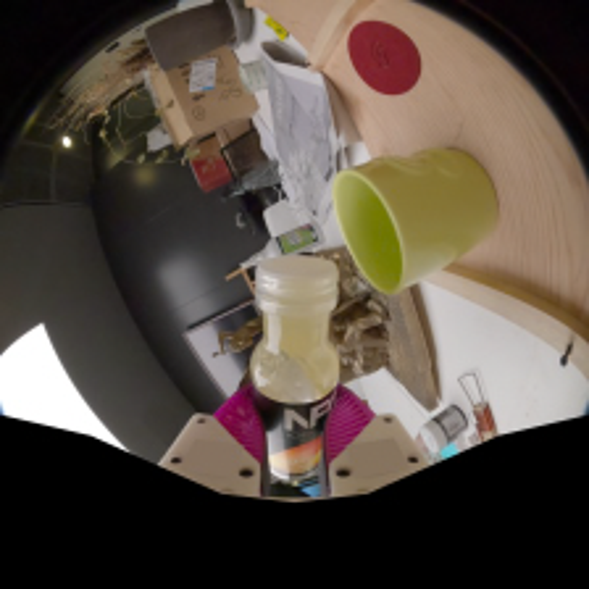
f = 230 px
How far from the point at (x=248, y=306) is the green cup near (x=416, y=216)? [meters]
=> 2.28 m
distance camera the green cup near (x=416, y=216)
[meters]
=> 0.09 m
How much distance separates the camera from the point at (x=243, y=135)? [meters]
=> 1.33 m
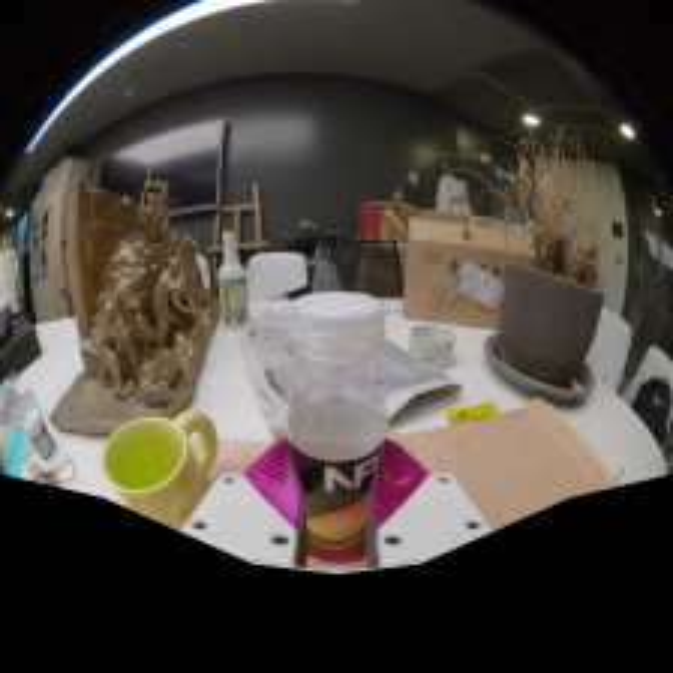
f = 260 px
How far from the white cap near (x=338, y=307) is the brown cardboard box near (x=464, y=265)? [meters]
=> 0.62 m
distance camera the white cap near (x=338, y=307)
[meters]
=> 0.09 m
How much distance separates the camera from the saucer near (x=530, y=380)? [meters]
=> 0.32 m
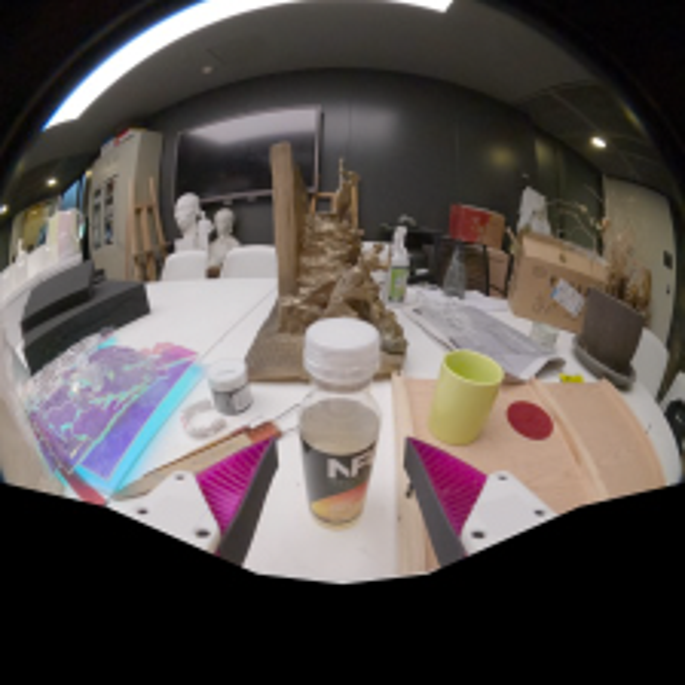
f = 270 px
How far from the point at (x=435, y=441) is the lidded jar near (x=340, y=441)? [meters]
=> 0.21 m
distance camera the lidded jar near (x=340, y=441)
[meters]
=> 0.14 m
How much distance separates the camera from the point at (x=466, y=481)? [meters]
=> 0.10 m
